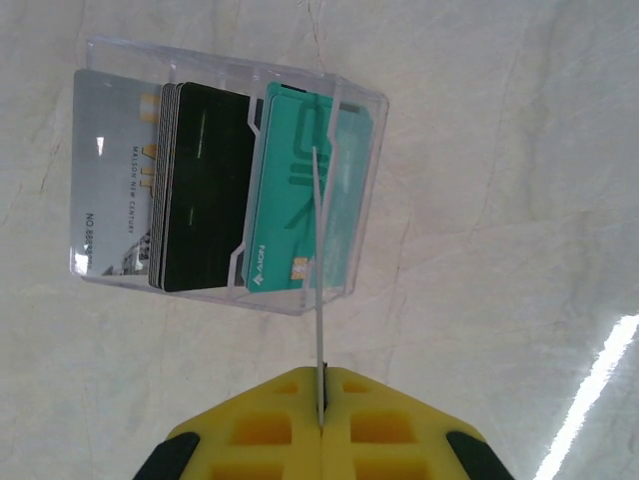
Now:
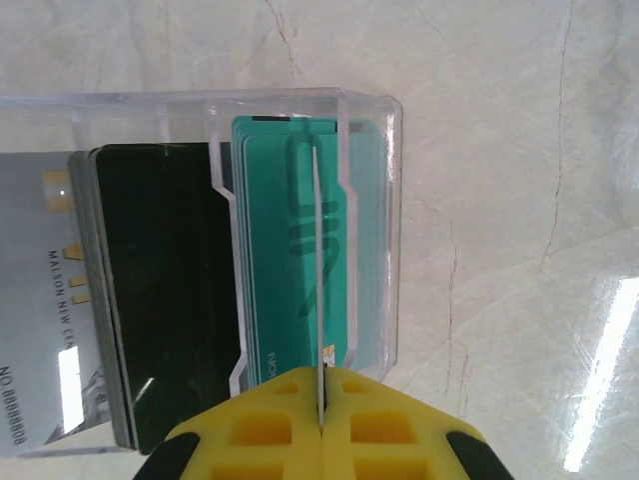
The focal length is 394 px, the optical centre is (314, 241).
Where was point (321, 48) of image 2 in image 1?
[341, 51]
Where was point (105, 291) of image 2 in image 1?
[166, 175]
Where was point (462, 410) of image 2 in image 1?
[395, 340]
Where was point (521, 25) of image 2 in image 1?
[481, 61]
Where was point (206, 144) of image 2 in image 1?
[248, 97]
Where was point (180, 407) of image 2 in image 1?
[194, 267]
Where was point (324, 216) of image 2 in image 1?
[317, 163]
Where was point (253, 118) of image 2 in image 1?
[281, 85]
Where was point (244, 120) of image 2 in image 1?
[275, 85]
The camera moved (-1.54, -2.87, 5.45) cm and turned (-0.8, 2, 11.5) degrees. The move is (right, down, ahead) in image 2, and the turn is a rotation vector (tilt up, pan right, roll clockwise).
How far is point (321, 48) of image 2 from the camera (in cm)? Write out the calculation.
Same point in image 1: (341, 51)
Lens distortion: small
Corrected for the turn = (341, 51) rotated by (0.8, -2, -11.5) degrees = (288, 44)
Shift in x = 288 - 321 = -33 px
Pixels from centre = 288 - 314 = -26 px
Depth = (focal length · move right - pixels from centre · move ahead) / shift = (394 · (-1.54) - (-26) · 5.45) / (-33) = (-606.76 - (-141.7)) / (-33) = -465.06 / (-33) = 14.1 cm
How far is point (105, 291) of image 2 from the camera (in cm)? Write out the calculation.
Same point in image 1: (166, 175)
Lens distortion: small
Corrected for the turn = (166, 175) rotated by (0.8, -2, -11.5) degrees = (139, 201)
Shift in y = 201 - 291 = -90 px
Pixels from centre = 201 - 241 = -40 px
Depth = (focal length · move down - pixels from centre · move ahead) / shift = (394 · (-2.87) - (-40) · 5.45) / (-90) = (-1130.78 - (-218)) / (-90) = -912.78 / (-90) = 10.1 cm
